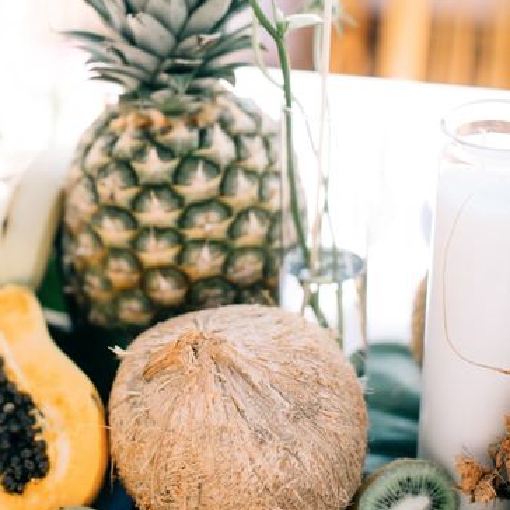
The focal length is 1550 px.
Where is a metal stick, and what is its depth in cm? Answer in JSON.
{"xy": [324, 84], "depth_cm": 77.0}
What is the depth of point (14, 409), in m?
0.767
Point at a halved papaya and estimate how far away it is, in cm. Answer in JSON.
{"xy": [9, 421], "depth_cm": 76.3}
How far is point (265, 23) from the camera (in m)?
0.748
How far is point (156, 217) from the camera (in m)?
0.834
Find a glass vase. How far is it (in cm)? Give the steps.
Position in the image: (321, 237)
Opposite edges: (299, 111), (360, 371)
Apparent size = √((360 − 299)² + (371 − 111)²) = 267 px
Physical size ≈ 13.9 cm
Distance from the camera = focal length × physical size / apparent size = 1550 × 13.9 / 267 = 80.7 cm
